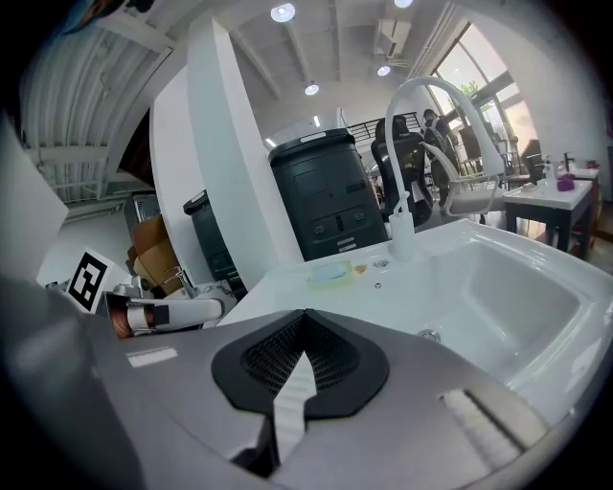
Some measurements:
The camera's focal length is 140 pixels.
Guess how far the dish @ (329,274) is from the lens.
A: 14.5 in
B: 9.6 in
Answer: A
I need to know if the spot at pixel (261,204) is closer than 24 in to the camera.
A: No
B: Yes
Answer: B
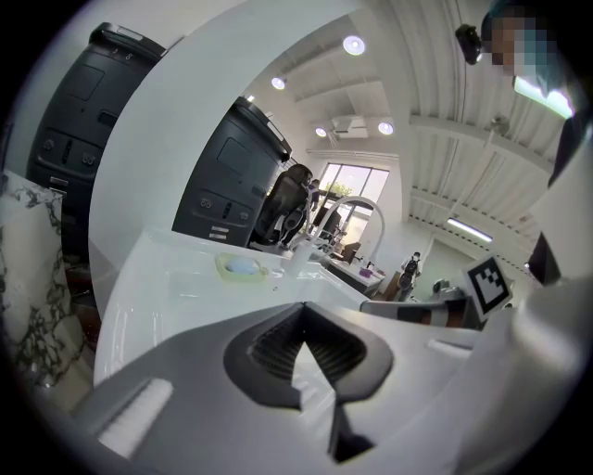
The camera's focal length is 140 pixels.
Guess how far the dish @ (244,268) is from the lens.
A: 6.7 in
B: 12.7 in
Answer: B
I need to know if the spot at pixel (170,230) is closer than 4 in to the camera.
A: No
B: Yes
Answer: A
